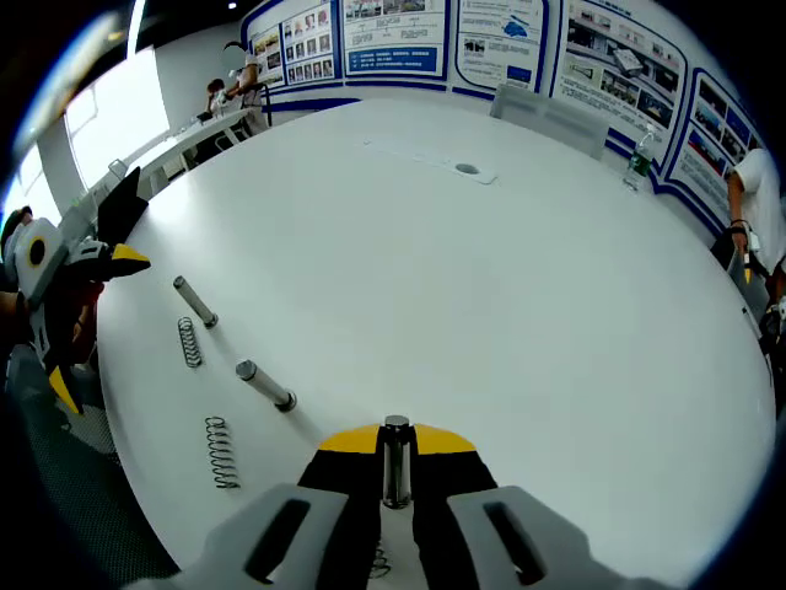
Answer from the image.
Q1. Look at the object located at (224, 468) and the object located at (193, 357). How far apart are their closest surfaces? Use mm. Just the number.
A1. 50

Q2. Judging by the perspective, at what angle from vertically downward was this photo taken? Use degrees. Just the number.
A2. 39

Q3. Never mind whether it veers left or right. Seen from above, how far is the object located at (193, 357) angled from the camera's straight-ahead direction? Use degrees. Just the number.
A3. 40

